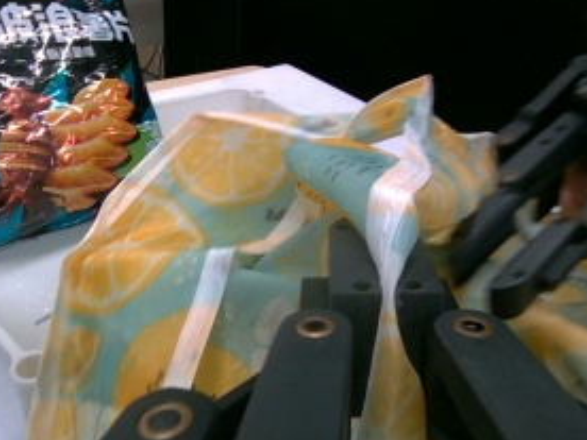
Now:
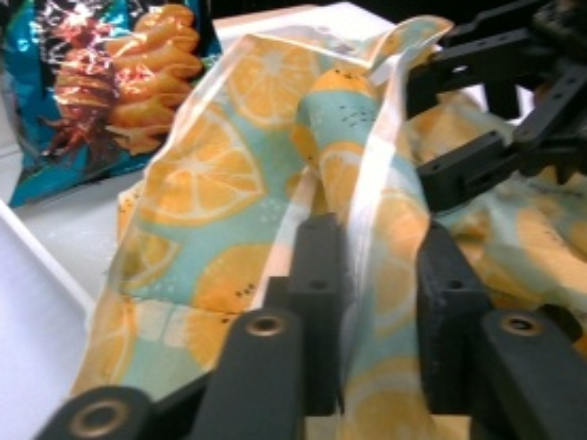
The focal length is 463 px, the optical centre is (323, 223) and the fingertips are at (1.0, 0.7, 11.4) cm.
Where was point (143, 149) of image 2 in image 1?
[79, 207]
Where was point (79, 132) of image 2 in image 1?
[16, 193]
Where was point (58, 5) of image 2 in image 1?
[0, 81]
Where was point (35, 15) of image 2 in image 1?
out of view
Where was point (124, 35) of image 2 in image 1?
[63, 107]
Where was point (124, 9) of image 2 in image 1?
[63, 84]
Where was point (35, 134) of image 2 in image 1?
out of view
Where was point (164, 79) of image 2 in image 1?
[100, 144]
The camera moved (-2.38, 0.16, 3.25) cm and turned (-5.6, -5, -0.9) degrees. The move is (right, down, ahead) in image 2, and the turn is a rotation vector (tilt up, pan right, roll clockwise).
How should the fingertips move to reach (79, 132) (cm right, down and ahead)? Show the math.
Match in image 1: (16, 193)
Lens distortion: small
Without the rotation = (16, 193) rotated by (5.6, 5, 0.9) degrees = (69, 146)
Parallax in y = 146 - 132 = 14 px
Pixels from centre = 146 - 223 = -77 px
Depth = (focal length × move down - pixels from centre × move ahead) / parallax = (463 × 0.16 - (-77) × 3.25) / 14 = (74.08 - (-250.25)) / 14 = 324.33 / 14 = 23.2 cm
Right of the camera = (x - centre x) × depth / focal length = (79 - 323) × 23.2 / 463 = -12.2 cm
Down from the camera = (y - centre y) × depth / focal length = (132 - 223) × 23.2 / 463 = -4.6 cm
Offset = (right, down, depth) - fingertips = (-12.2, -4.6, 23.2) - (1.0, 0.7, 11.4) = (-13.2, -5.3, 11.8) cm
If I closed now, would that point be between the fingertips? no
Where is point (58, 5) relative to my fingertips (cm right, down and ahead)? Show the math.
Match in image 1: (0, 81)
Lens distortion: small
Without the rotation = (0, 81) rotated by (5.6, 5, 0.9) degrees = (49, 35)
Parallax in y = 35 - 5 = 30 px
Pixels from centre = 35 - 223 = -188 px
Depth = (focal length × move down - pixels from centre × move ahead) / parallax = (463 × 0.16 - (-188) × 3.25) / 30 = (74.08 - (-611)) / 30 = 685.08 / 30 = 22.8 cm
Right of the camera ≈ -13.2 cm
Down from the camera ≈ -10.9 cm
Offset = (right, down, depth) - fingertips = (-13.2, -10.9, 22.8) - (1.0, 0.7, 11.4) = (-14.2, -11.6, 11.4) cm
If I closed now, would that point be between the fingertips? no
